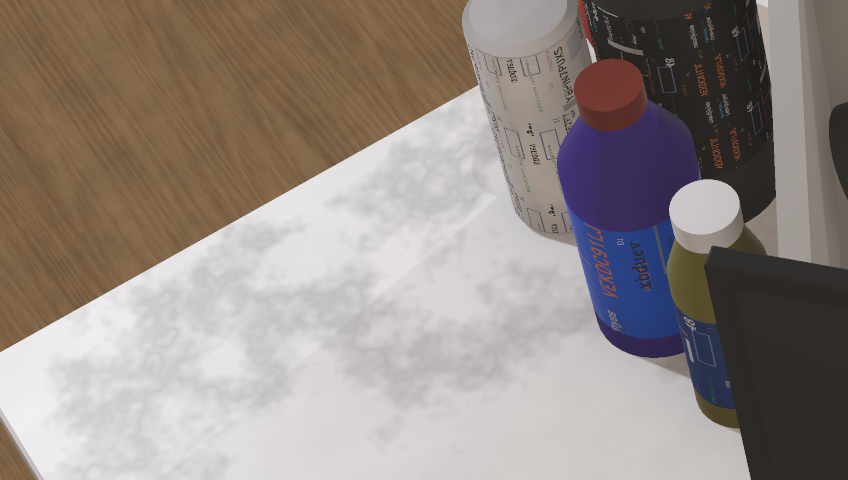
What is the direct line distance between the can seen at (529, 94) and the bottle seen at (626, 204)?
about 0.09 metres

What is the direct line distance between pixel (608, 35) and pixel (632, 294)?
about 0.12 metres

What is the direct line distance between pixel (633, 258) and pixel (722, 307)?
about 0.45 metres

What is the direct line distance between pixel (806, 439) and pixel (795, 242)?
about 0.29 metres

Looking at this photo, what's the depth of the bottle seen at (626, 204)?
about 1.43 metres

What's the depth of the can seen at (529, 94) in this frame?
about 1.49 metres

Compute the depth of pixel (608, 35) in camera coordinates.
about 1.47 metres

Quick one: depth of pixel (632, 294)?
about 1.48 metres

